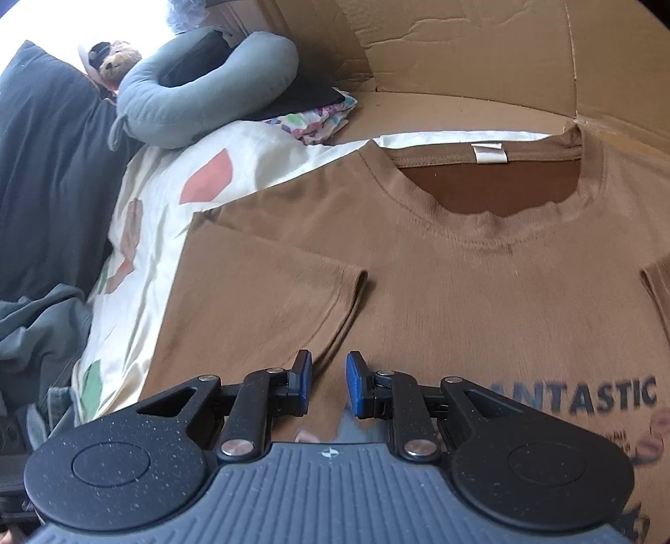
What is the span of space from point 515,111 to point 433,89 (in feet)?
0.421

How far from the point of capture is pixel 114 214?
41.1 cm

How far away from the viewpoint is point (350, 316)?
0.622ft

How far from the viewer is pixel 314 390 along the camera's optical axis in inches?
6.97

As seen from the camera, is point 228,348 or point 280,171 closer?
point 228,348

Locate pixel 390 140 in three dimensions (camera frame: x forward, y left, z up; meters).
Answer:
(0.273, -0.057, 0.134)

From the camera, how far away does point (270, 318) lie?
0.216m

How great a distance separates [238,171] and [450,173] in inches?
8.50

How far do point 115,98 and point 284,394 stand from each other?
616mm

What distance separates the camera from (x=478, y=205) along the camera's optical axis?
19.3 centimetres

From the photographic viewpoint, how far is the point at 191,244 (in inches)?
11.22

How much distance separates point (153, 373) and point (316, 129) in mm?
338

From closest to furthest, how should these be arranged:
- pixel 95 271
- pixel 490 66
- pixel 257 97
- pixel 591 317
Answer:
1. pixel 591 317
2. pixel 490 66
3. pixel 257 97
4. pixel 95 271

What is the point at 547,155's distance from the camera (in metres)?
0.188

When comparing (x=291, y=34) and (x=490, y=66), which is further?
(x=291, y=34)

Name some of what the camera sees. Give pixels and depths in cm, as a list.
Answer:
- brown T-shirt (482,301): 15.8 cm

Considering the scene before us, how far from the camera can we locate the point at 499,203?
0.186m

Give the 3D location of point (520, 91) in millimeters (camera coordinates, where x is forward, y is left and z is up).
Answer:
(261, -220, 221)
